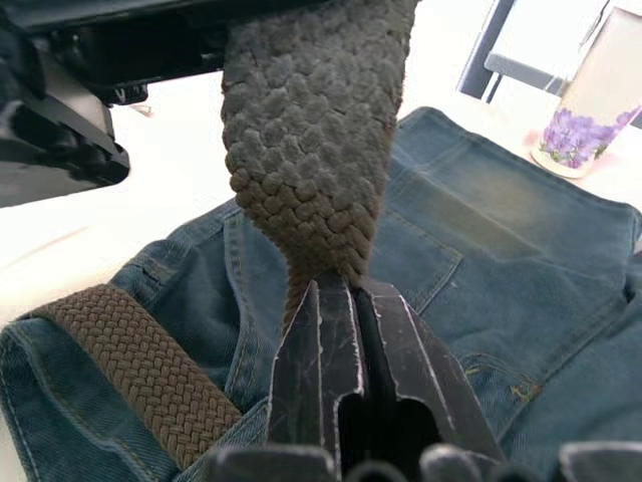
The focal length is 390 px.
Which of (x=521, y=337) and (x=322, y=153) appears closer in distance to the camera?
(x=322, y=153)

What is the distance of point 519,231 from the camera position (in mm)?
325

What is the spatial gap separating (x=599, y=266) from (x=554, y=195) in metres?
0.104

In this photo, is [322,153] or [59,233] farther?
[59,233]

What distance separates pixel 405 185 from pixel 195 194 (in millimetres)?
177

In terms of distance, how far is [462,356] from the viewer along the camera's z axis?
226 mm

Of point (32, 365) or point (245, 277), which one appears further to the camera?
point (245, 277)

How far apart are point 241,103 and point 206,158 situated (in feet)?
0.854

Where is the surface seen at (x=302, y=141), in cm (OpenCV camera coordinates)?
(-0.4, -2.3, 8.8)

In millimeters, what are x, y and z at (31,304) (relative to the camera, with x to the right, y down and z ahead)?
(-154, 33, 207)

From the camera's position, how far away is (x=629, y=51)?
339 millimetres

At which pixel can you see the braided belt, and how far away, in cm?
[317,141], 8.8 cm

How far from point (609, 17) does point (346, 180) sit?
40.2 centimetres

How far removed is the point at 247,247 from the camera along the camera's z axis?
260 mm

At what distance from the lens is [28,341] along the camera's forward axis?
0.169 m

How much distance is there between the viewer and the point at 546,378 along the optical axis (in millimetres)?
224

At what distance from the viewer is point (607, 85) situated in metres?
0.361

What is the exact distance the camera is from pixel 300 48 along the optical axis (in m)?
0.090
